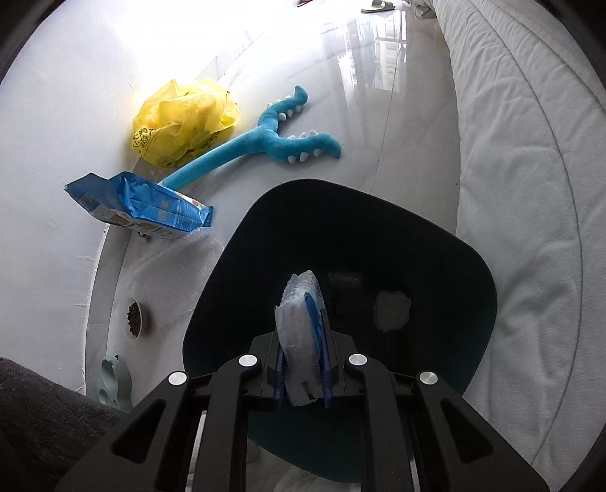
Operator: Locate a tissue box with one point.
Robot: I can't tell, because I don't see any tissue box.
Operator: Point to the dark teal bin.
Robot: <474, 273>
Operator: Find a white wad. Give the pixel, then the depth in mm.
Robot: <392, 307>, 366 mm
Operator: Where in the image can you see the blue snack bag?
Robot: <140, 206>
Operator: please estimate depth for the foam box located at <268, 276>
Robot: I can't see the foam box here.
